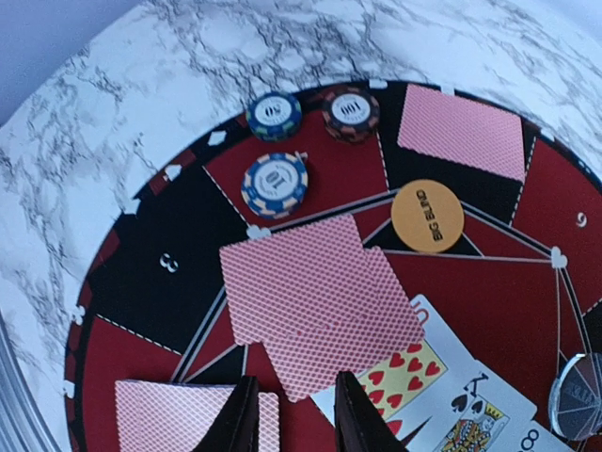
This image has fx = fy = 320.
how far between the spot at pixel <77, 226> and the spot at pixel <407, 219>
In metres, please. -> 0.257 metres
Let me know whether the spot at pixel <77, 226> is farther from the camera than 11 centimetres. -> Yep
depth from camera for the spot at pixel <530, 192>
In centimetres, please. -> 19.1 centimetres
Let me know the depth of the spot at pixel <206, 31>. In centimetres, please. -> 29.8 centimetres
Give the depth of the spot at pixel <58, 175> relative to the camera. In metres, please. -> 0.259 metres
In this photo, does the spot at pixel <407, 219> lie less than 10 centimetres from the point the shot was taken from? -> Nope
